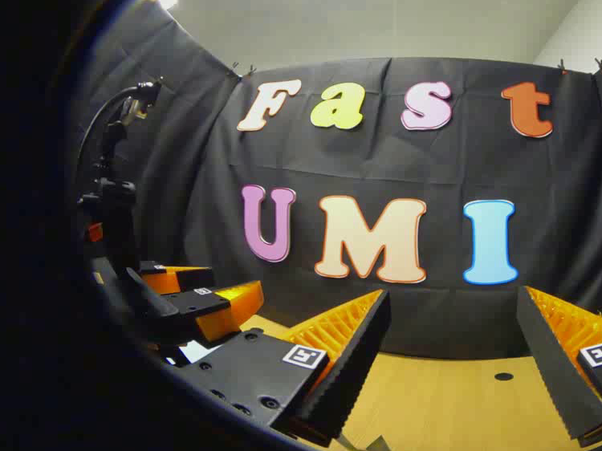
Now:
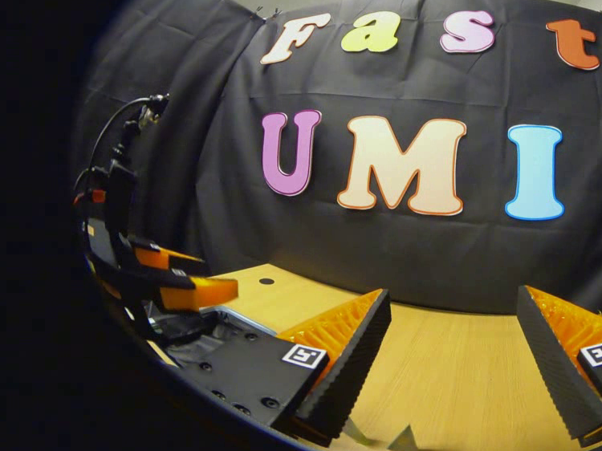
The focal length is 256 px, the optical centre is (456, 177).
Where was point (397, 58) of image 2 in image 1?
[362, 136]
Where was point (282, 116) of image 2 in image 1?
[260, 190]
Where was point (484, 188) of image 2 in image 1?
[444, 258]
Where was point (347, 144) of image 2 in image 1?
[320, 221]
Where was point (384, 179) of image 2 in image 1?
[355, 252]
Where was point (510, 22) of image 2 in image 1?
[466, 93]
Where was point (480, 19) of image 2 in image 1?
[438, 92]
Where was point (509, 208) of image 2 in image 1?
[467, 275]
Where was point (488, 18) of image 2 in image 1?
[446, 90]
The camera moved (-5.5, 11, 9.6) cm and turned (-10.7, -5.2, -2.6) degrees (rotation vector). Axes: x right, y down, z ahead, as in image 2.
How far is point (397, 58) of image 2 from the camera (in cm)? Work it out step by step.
Match in image 1: (362, 136)
Lens distortion: too large to triangulate
Depth ≈ 78.8 cm
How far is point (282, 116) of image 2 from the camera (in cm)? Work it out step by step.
Match in image 1: (260, 190)
Lens distortion: too large to triangulate
Depth ≈ 73.7 cm
